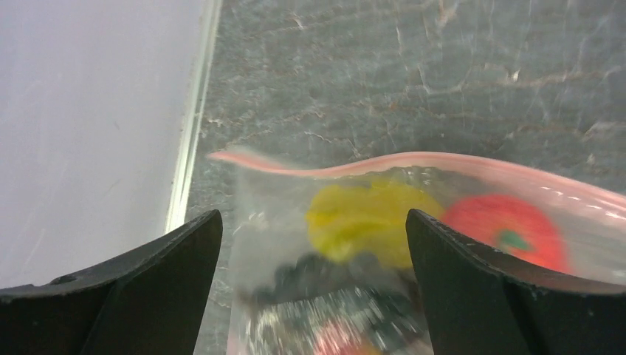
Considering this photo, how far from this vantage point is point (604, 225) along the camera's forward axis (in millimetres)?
219

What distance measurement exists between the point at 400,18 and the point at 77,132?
1.118 feet

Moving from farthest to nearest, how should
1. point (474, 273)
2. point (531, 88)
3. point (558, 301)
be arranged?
point (531, 88)
point (474, 273)
point (558, 301)

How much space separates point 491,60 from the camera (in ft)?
0.811

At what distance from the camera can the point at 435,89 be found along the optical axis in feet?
0.867

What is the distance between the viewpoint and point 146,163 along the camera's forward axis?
41.0 centimetres

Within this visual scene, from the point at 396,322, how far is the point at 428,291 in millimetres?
176

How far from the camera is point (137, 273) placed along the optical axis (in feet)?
0.264

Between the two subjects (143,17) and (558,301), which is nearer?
(558,301)

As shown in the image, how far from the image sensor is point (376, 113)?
28.5cm

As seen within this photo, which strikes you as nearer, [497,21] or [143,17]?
[497,21]

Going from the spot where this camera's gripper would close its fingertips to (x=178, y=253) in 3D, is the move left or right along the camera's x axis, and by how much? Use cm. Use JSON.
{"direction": "left", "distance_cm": 4.3}

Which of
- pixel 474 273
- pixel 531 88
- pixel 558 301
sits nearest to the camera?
pixel 558 301

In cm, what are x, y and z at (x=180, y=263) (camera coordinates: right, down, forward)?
(-4.5, 2.8, 10.4)

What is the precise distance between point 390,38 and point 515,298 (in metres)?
0.259

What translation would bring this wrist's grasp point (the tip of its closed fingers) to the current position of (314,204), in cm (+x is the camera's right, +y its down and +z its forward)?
(-0.1, 0.7, 16.3)

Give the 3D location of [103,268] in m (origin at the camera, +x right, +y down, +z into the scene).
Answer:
(-0.058, 0.024, 0.085)

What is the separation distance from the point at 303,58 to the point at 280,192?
135 mm

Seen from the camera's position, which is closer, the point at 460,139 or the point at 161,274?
the point at 161,274

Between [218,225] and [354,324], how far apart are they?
0.202m

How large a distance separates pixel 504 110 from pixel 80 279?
0.272 meters

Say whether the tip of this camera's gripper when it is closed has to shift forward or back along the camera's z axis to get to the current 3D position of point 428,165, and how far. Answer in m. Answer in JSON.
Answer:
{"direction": "forward", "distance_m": 0.118}

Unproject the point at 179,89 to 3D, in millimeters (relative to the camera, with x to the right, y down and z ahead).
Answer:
(-178, -113, 406)

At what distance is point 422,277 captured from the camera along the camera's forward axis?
130mm

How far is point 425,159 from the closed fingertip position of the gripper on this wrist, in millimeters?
155

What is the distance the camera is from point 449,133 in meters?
0.260

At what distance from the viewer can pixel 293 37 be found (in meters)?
0.320
